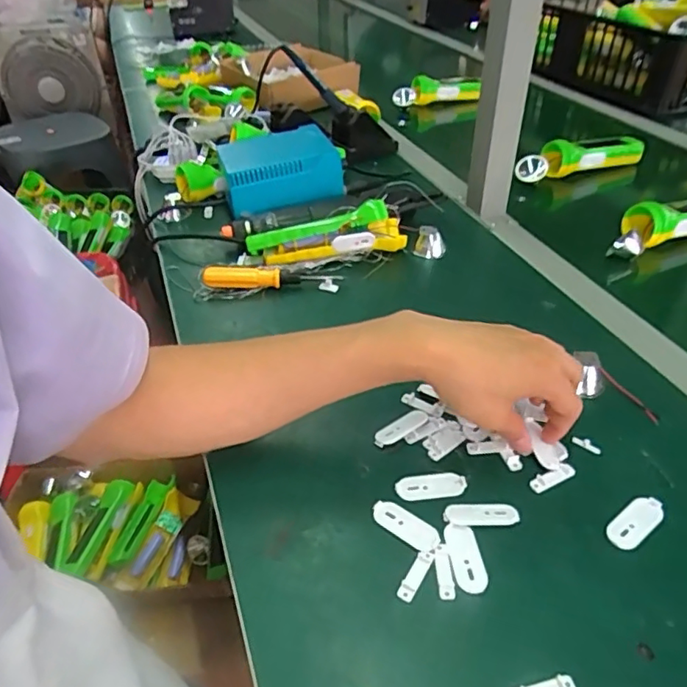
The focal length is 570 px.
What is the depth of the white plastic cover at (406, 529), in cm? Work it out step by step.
Edge pixels: (374, 505), (436, 547)
True size ≈ 5.1 cm
Apparent size = √((436 - 374)² + (547 - 505)²) = 75 px
Depth = focal length × true size / apparent size = 570 × 5.1 / 75 = 38.8 cm
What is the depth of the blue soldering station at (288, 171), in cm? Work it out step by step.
Edge pixels: (226, 184), (340, 158)
True size ≈ 14.9 cm
Apparent size = √((340 - 226)² + (184 - 158)²) = 117 px
Depth = focal length × true size / apparent size = 570 × 14.9 / 117 = 72.6 cm
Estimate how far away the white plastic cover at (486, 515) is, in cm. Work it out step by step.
Edge pixels: (443, 516), (519, 515)
True size ≈ 5.2 cm
Apparent size = √((519 - 443)² + (516 - 515)²) = 76 px
Depth = focal length × true size / apparent size = 570 × 5.2 / 76 = 39.0 cm
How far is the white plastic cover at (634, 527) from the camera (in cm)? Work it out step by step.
Edge pixels: (658, 500), (613, 545)
True size ≈ 4.3 cm
Apparent size = √((658 - 613)² + (545 - 500)²) = 64 px
Depth = focal length × true size / apparent size = 570 × 4.3 / 64 = 38.3 cm
